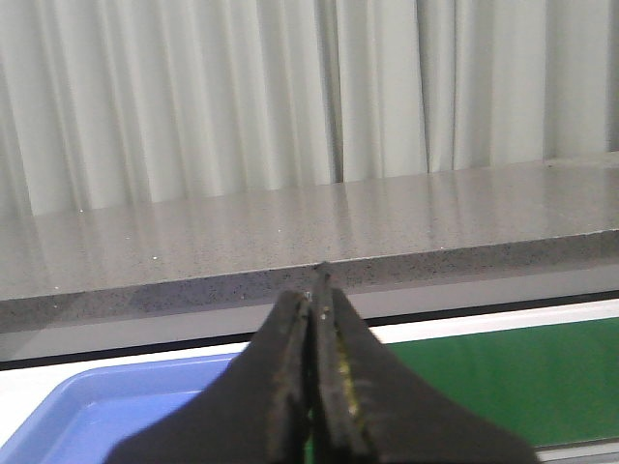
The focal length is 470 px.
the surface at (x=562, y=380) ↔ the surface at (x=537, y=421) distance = 5.8 centimeters.
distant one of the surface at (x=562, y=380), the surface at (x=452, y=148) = The surface at (x=452, y=148).
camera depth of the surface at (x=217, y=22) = 112.7 centimeters.
